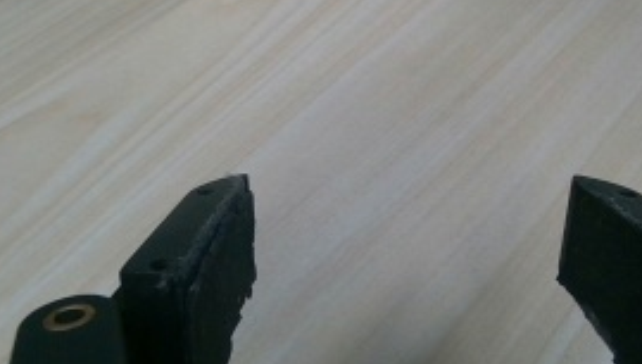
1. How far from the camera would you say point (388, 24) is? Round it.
19 cm
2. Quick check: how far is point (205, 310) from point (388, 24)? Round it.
15 cm
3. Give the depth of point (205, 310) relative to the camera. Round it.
7 cm
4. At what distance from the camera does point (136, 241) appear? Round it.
16 cm
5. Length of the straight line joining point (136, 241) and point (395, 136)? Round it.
9 cm
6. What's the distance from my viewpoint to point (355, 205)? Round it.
16 cm
